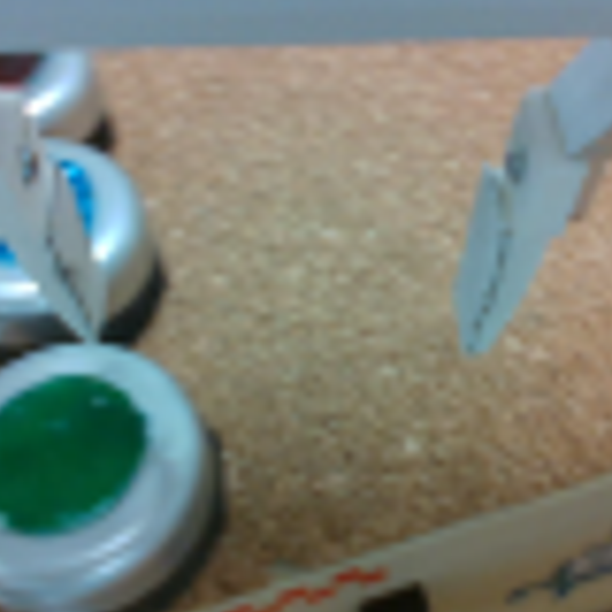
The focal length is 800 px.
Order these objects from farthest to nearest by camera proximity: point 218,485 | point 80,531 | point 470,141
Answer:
point 470,141, point 218,485, point 80,531

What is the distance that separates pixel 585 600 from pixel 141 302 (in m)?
0.24

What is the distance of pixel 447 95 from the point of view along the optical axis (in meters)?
0.32

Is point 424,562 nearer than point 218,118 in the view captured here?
Yes

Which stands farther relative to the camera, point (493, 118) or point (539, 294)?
point (493, 118)

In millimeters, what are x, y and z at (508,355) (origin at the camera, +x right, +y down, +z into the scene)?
(62, 15, 247)

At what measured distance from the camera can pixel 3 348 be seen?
24.6 cm

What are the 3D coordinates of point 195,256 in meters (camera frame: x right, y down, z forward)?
(-0.038, -0.017, 0.277)

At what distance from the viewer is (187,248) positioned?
0.915 feet

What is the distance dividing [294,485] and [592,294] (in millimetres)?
114

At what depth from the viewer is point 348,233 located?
279mm

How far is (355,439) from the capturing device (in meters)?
0.23

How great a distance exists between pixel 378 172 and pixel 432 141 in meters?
0.03

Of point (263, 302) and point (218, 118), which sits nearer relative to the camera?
point (263, 302)

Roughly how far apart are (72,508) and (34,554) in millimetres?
13

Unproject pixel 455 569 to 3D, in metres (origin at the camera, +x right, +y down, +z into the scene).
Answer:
(0.046, 0.082, 0.252)

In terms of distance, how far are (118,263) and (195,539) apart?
0.08 meters

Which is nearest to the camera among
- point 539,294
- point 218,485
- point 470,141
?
point 218,485

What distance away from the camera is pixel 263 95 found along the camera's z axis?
32.4 cm

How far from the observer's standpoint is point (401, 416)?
23.7 centimetres

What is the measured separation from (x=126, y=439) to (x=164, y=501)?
0.70 inches

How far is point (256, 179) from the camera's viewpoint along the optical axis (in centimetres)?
29.6

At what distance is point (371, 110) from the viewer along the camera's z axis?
31.5 cm
